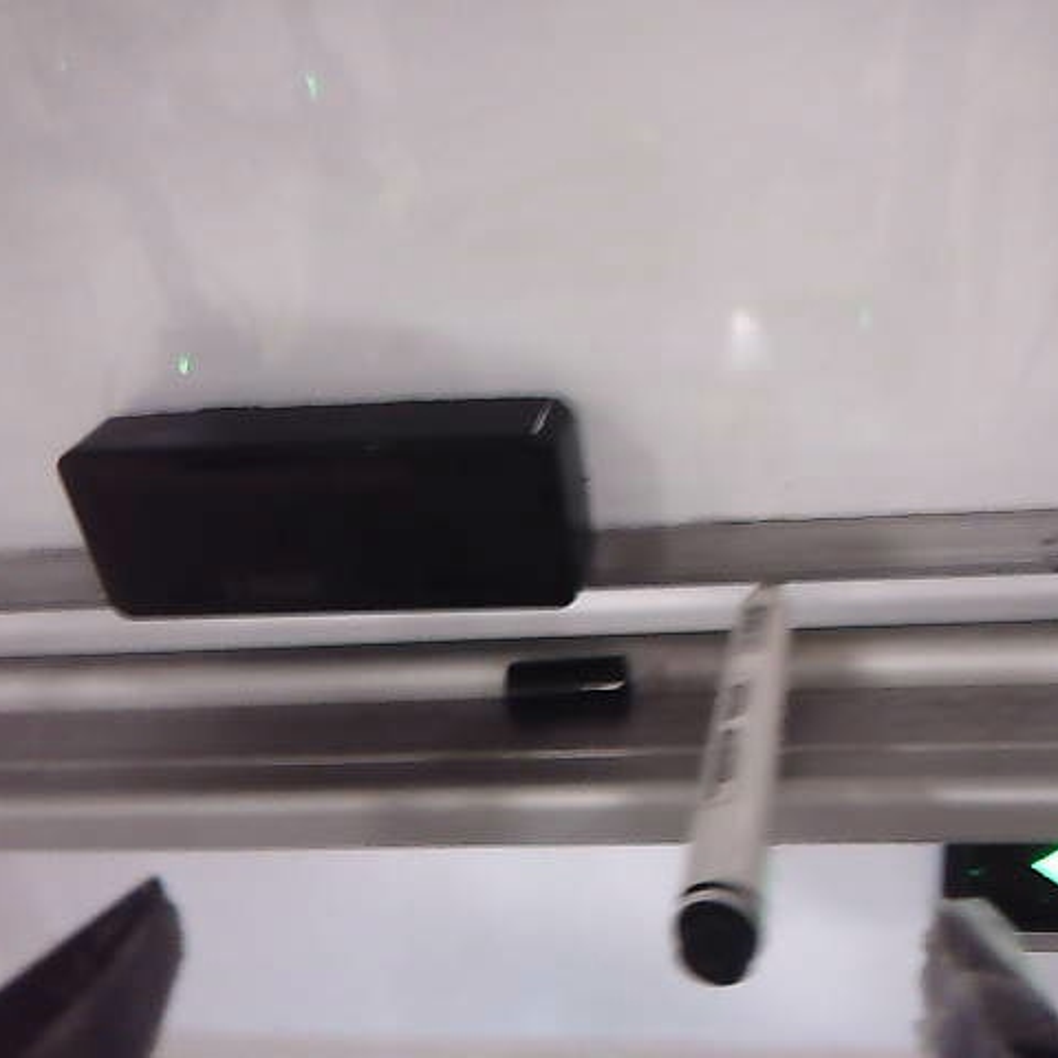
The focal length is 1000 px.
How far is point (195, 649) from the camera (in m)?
0.291
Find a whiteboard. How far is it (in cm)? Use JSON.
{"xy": [834, 258], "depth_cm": 23.1}
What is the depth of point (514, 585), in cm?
25.0
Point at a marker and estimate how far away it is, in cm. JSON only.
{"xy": [721, 902], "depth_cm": 16.8}
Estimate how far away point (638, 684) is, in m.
0.267
